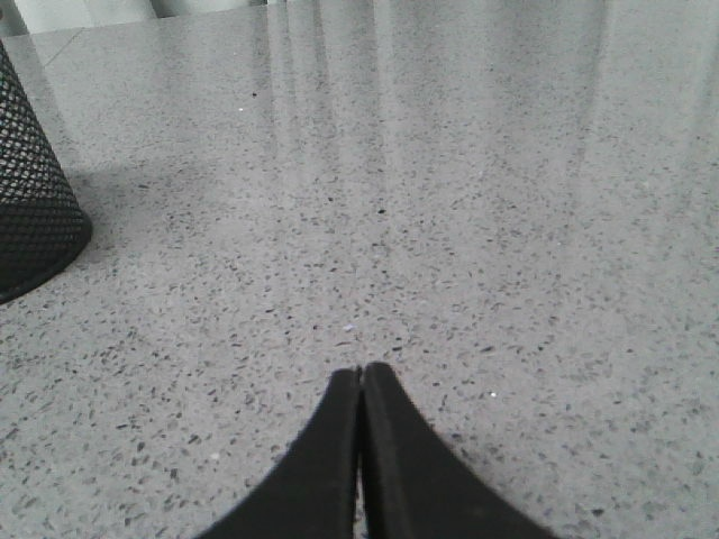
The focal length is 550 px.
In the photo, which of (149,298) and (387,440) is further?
(149,298)

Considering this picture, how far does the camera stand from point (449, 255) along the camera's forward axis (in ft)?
0.687

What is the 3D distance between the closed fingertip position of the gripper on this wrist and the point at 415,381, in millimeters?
47

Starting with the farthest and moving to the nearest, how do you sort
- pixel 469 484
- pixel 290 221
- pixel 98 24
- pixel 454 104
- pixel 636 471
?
pixel 98 24, pixel 454 104, pixel 290 221, pixel 636 471, pixel 469 484

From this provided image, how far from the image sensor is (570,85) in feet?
1.080

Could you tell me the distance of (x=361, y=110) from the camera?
329 millimetres

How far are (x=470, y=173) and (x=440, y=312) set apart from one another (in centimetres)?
9.5

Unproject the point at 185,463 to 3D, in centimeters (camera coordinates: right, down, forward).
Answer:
(-4.7, 5.5, 14.8)

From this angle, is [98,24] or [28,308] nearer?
[28,308]

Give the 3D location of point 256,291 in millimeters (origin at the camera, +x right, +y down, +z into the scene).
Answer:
(-40, 12, 203)

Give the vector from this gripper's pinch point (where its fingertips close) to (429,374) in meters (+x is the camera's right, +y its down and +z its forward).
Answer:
(0.019, 0.003, 0.047)

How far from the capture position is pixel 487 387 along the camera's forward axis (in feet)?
0.520

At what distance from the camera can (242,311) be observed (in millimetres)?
195

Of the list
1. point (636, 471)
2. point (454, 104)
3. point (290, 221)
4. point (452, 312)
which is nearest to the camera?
point (636, 471)

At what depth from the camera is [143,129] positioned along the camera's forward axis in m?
0.334

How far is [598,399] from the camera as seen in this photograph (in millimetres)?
152

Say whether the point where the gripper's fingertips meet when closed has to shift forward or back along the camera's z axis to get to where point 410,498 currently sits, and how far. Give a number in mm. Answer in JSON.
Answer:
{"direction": "back", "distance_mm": 49}

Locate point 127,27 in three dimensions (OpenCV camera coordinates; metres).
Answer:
(-0.227, -0.221, 0.534)

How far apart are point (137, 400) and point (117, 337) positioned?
0.033 metres

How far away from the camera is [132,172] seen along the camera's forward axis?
291mm

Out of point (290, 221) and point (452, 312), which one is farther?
point (290, 221)

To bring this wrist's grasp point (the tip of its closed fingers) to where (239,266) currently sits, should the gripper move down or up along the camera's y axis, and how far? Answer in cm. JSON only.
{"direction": "up", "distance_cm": 2.8}

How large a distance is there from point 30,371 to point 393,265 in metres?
0.127

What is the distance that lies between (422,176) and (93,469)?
177 millimetres

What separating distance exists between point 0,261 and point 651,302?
0.235m

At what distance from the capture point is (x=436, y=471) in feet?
0.246

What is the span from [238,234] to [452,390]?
120mm
